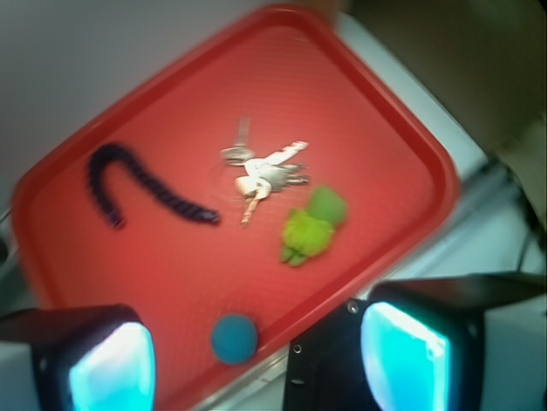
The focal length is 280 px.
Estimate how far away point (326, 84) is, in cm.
29.5
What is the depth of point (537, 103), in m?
0.198
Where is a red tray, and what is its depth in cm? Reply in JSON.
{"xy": [360, 86], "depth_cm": 28.6}
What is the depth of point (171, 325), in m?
0.271
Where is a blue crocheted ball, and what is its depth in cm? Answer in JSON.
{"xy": [233, 338], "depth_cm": 23.5}
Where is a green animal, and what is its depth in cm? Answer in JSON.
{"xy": [312, 226], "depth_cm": 25.3}
